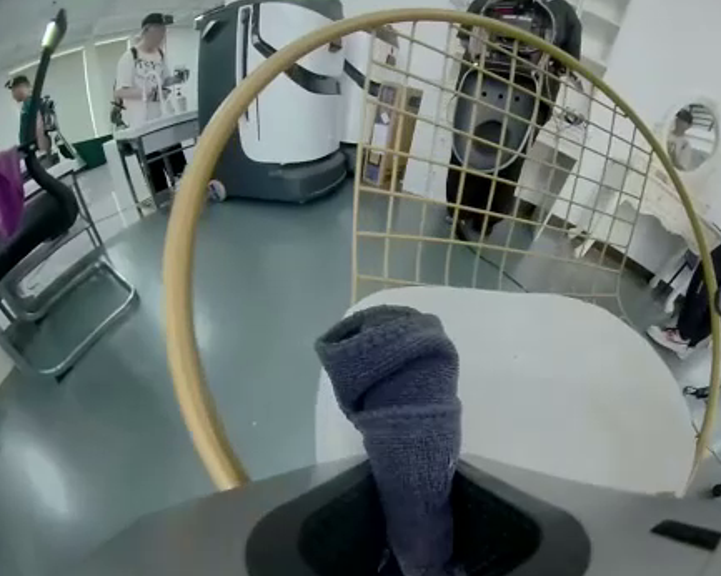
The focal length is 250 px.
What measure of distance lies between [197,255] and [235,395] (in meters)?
0.727

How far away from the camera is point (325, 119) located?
50.83 inches

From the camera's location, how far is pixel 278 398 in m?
0.624

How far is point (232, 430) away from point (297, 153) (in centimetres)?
125.7

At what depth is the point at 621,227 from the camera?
1.468 meters

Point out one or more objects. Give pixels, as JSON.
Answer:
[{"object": "cloth", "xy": [398, 400]}, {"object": "seat", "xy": [573, 383]}]

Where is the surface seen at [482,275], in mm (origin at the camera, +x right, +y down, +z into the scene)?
(572, -72, 1113)

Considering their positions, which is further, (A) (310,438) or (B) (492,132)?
(B) (492,132)

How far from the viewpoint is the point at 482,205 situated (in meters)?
1.358

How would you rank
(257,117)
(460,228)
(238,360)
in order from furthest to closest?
(460,228) → (257,117) → (238,360)

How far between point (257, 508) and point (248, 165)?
153.6 cm

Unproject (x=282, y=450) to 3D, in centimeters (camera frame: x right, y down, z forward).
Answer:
(-20.0, 37.4, 52.2)

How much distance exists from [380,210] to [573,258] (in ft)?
4.571

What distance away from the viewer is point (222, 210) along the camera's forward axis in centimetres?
137.8

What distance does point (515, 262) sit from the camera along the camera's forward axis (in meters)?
1.245

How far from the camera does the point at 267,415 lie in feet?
1.927

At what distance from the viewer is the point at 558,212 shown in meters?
1.736

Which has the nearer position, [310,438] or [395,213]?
[310,438]
